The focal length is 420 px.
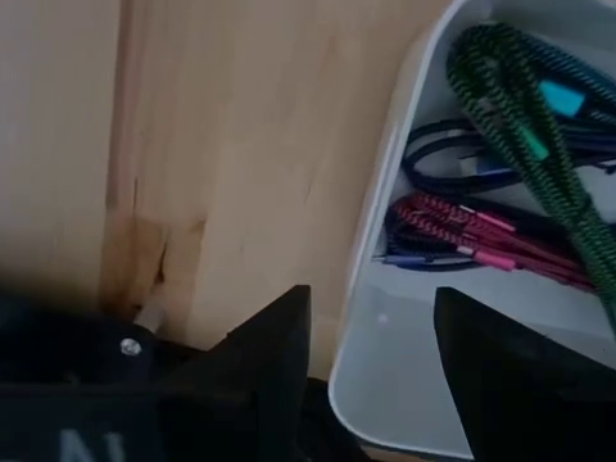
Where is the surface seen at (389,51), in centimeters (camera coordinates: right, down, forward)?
(3.2, -7.1, 16.3)

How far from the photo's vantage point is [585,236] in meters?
0.146

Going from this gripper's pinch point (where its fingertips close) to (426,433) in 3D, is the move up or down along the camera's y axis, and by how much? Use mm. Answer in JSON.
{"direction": "down", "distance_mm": 51}

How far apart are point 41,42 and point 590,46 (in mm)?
215

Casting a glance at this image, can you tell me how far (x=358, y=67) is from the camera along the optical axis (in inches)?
6.54

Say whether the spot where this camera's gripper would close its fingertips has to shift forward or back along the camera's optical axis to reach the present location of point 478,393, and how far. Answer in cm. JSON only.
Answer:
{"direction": "back", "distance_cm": 3.0}

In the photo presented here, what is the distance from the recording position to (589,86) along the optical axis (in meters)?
0.141

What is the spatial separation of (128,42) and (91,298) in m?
0.128

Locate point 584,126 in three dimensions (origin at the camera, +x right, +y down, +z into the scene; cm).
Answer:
(10.2, -3.9, 14.5)

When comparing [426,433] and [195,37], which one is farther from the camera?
[195,37]

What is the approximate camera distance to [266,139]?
18.1cm

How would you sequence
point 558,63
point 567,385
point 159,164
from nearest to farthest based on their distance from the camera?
point 567,385 < point 558,63 < point 159,164

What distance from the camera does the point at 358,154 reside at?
0.181 meters

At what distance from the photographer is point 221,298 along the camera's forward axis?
218mm

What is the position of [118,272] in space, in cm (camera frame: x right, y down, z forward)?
(-9.4, 2.1, 21.5)

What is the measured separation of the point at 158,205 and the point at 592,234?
0.598 ft

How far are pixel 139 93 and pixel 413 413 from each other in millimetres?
166

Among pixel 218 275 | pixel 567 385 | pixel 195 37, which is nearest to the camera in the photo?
pixel 567 385

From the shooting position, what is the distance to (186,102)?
0.177 meters

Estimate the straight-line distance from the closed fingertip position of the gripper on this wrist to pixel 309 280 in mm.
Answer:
104

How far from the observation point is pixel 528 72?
13.3 centimetres

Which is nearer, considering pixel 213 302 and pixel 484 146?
pixel 484 146

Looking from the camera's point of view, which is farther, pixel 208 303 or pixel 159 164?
pixel 208 303

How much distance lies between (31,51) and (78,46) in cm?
1.9

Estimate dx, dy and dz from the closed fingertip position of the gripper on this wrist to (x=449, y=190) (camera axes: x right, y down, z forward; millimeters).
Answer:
(41, -37, 63)

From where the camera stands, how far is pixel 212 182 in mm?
191
